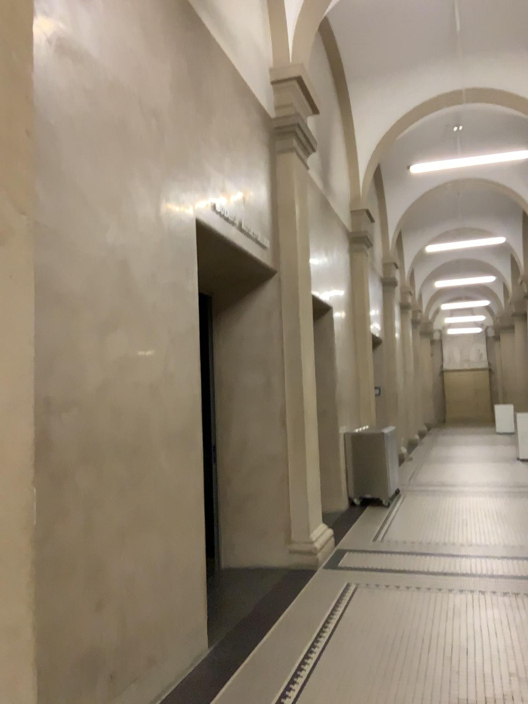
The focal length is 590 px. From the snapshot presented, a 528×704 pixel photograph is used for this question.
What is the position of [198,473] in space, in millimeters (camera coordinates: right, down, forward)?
(-424, 779, 3742)

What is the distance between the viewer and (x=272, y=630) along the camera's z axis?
3.87 m

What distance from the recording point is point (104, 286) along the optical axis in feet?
9.32

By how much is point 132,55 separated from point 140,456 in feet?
7.11

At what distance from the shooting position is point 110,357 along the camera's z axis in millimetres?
2852

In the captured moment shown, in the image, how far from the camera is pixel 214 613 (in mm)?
4125

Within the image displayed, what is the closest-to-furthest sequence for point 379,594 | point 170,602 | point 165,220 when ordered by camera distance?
point 170,602
point 165,220
point 379,594

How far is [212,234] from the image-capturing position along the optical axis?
424cm

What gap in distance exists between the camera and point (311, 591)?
4.59 m

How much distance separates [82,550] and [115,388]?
756mm

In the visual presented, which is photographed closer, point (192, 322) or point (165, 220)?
point (165, 220)

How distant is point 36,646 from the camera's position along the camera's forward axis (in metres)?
1.76

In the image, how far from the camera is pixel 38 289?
94.1 inches

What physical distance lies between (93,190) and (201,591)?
2439mm

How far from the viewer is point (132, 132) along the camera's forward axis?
10.4 ft

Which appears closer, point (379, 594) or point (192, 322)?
point (192, 322)

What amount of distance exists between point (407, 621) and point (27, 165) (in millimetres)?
3570

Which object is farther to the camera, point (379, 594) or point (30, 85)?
point (379, 594)

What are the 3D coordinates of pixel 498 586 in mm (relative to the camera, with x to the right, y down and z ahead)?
(1792, 1816, 4555)

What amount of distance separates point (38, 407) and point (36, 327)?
1.04ft

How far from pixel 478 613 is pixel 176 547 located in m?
2.16

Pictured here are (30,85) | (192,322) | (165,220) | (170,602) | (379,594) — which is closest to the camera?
(30,85)

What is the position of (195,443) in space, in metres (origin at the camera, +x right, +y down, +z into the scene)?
(-0.44, 0.58, 3.72)
